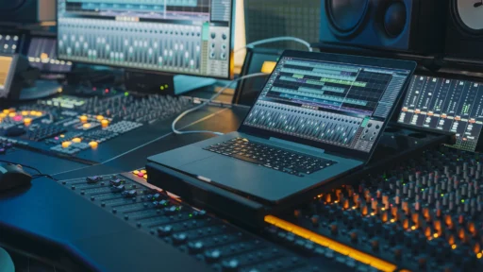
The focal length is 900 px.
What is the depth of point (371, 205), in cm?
143.7
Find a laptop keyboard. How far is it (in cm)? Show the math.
Pixel: (271, 157)
Edge pixels: (205, 147), (335, 163)
Span in the image = √((335 - 205)² + (163 - 147)²) = 131 px
Physical span ≈ 23.4 cm
Distance from the camera = focal length · physical span / span in the image = 900 · 23.4 / 131 = 160.8 cm
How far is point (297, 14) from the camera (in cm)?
218.1
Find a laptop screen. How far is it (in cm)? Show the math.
Pixel: (330, 99)
Edge pixels: (251, 109), (402, 92)
Span in the image = √((402 - 251)² + (109 - 92)²) = 152 px
Physical span ≈ 28.6 cm
Distance from the camera = focal length · physical span / span in the image = 900 · 28.6 / 152 = 169.3 cm
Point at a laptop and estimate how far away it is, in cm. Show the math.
Pixel: (301, 127)
Edge pixels: (197, 178), (414, 68)
Span in the image = √((414 - 197)² + (178 - 68)²) = 243 px
Physical span ≈ 44.6 cm
Distance from the camera = focal length · physical span / span in the image = 900 · 44.6 / 243 = 165.2 cm
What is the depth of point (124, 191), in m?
1.591
